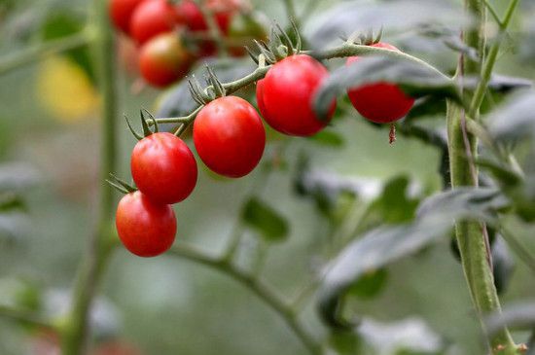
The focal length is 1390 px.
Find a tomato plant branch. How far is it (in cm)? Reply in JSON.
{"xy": [319, 54], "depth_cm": 51.2}
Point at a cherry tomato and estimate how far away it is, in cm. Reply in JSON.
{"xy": [230, 136], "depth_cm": 53.2}
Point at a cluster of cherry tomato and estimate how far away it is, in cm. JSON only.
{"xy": [232, 140], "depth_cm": 53.3}
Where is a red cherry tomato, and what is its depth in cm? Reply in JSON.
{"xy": [292, 95], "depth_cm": 51.2}
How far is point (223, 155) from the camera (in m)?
0.536
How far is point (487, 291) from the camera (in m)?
0.523
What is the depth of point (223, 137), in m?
0.532
